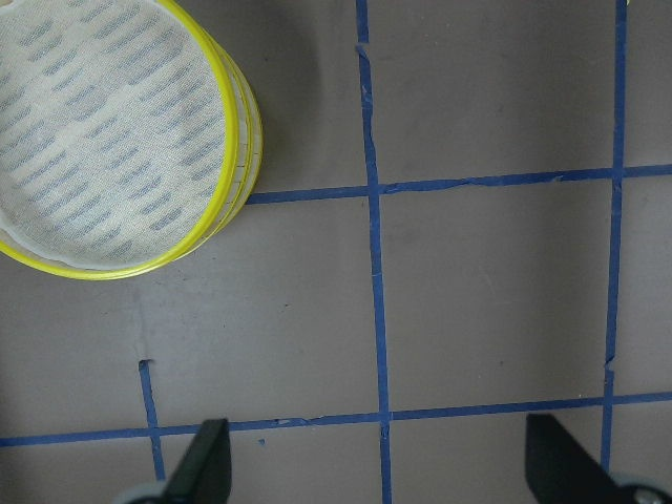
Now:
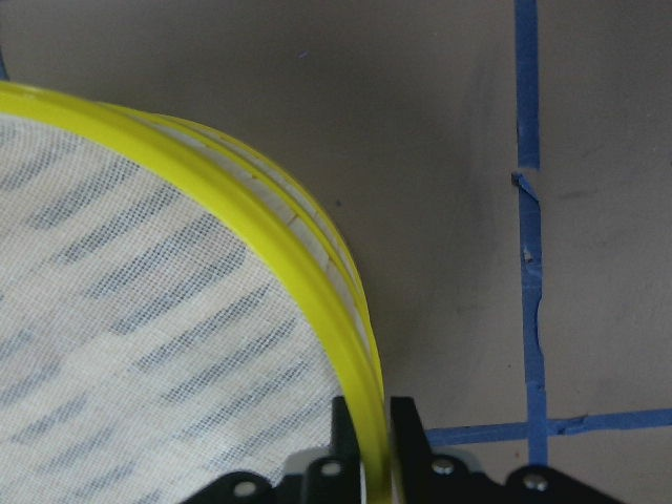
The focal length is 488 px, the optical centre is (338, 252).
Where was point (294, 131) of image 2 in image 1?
[243, 19]
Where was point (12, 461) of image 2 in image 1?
[112, 130]
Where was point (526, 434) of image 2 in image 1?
[367, 192]
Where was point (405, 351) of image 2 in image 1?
[301, 143]
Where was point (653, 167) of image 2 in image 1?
[426, 44]
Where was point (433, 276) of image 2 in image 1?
[315, 100]
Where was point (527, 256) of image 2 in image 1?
[364, 91]
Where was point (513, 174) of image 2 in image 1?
[356, 46]
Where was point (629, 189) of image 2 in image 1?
[415, 55]
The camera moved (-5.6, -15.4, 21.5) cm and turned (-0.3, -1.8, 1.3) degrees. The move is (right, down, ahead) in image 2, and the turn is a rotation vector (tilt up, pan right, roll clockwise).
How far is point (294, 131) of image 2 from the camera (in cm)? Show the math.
Same point in image 1: (243, 19)
Lens distortion: small
Corrected for the turn = (243, 19) rotated by (0.3, 1.8, -1.3) degrees = (253, 19)
Disparity in y = 19 - 131 = -112 px
Pixels from centre = 19 - 252 = -233 px
Depth = (focal length · move down - pixels from centre · move ahead) / disparity = (488 · (-15.4) - (-233) · 21.5) / (-112) = (-7515.2 - (-5009.5)) / (-112) = -2505.7 / (-112) = 22.4 cm
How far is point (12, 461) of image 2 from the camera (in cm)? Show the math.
Same point in image 1: (112, 130)
Lens distortion: small
Corrected for the turn = (112, 130) rotated by (0.3, 1.8, -1.3) degrees = (127, 134)
Disparity in y = 134 - 461 = -327 px
Pixels from centre = 134 - 252 = -118 px
Depth = (focal length · move down - pixels from centre · move ahead) / disparity = (488 · (-15.4) - (-118) · 21.5) / (-327) = (-7515.2 - (-2537)) / (-327) = -4978.2 / (-327) = 15.2 cm
